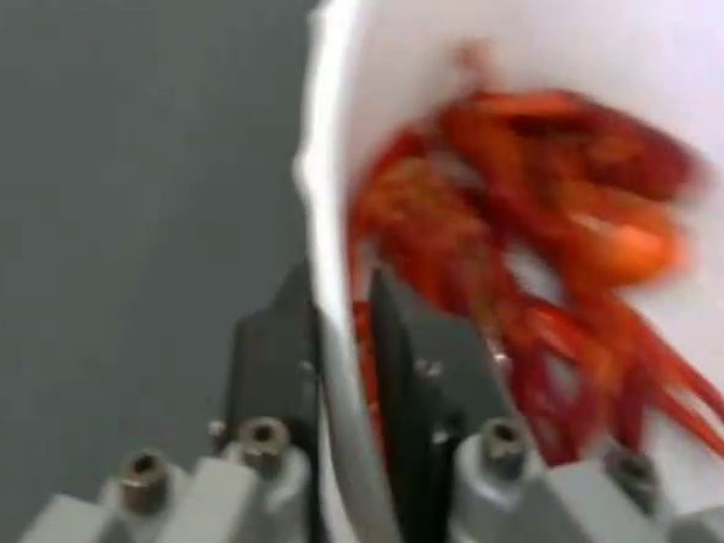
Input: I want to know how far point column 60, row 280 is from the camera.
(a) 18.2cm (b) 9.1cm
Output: a
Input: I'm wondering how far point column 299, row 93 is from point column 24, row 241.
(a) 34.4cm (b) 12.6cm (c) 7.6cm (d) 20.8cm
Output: b
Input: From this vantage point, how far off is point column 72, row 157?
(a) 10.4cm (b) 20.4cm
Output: b
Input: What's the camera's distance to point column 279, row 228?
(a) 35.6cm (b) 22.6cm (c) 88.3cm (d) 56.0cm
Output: b
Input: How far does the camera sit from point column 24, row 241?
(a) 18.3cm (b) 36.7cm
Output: a
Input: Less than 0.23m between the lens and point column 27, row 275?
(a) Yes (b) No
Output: a
